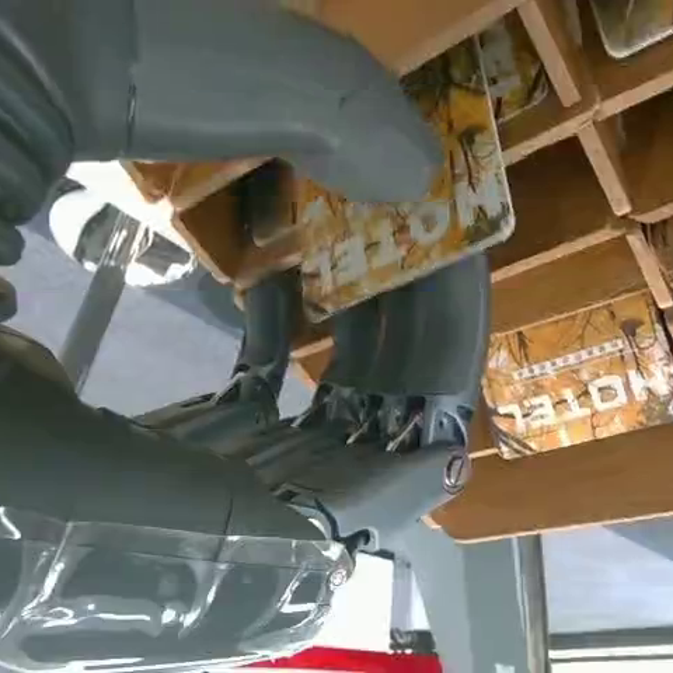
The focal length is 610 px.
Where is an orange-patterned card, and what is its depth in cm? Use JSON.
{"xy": [583, 379], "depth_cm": 17.1}
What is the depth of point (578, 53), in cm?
12.7
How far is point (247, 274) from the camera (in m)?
0.173
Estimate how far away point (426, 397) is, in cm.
13.0
